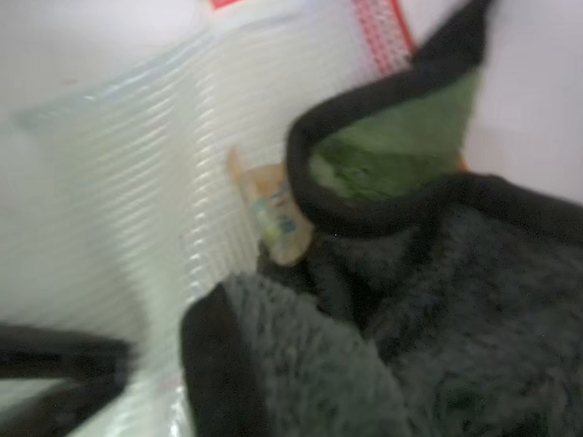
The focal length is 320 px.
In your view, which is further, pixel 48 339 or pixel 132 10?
pixel 132 10

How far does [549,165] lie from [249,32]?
0.355ft

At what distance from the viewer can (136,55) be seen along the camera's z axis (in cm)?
11.3

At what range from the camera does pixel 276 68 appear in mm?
108

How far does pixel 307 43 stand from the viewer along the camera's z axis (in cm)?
10.8

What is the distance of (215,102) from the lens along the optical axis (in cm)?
10.9

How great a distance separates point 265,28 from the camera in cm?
10.9

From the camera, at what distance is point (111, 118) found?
4.39 inches

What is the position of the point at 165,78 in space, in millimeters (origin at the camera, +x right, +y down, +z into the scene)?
(-42, -44, 111)

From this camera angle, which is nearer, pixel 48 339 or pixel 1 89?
pixel 48 339

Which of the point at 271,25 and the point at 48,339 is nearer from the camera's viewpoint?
the point at 48,339

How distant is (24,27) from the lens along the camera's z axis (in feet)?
0.393

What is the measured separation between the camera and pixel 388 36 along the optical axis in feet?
0.344

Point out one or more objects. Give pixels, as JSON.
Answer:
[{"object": "dark grey cloth", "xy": [430, 344]}, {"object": "small label", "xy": [277, 214]}]

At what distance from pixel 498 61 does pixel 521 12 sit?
0.060 ft

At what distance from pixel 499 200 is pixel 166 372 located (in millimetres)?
103

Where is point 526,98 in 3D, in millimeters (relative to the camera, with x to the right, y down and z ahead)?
(78, -37, 101)
